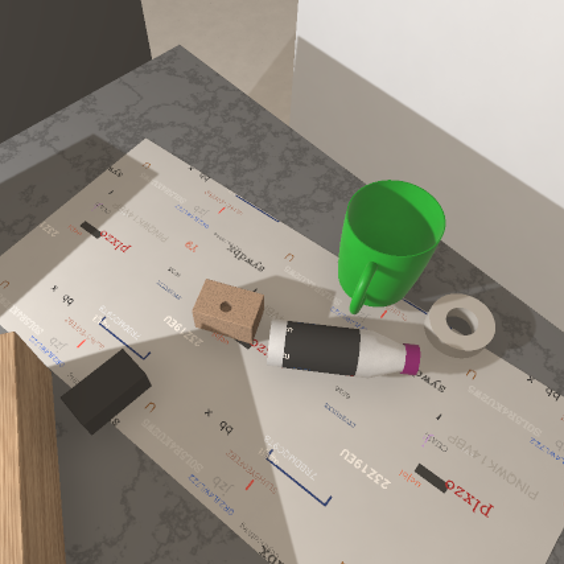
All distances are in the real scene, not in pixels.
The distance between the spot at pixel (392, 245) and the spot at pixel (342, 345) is 16.1 centimetres.
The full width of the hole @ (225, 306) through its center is 1.3 centimetres.
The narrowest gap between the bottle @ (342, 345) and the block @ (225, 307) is 1.5 centimetres.
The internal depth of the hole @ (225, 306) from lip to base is 1.0 centimetres.
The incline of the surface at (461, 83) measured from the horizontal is 90°.
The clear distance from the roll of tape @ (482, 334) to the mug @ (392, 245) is 2.8 centimetres.
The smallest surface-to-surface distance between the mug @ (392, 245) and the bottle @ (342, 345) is 1.4 centimetres.
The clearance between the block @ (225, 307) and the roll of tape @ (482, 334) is 16.9 centimetres.
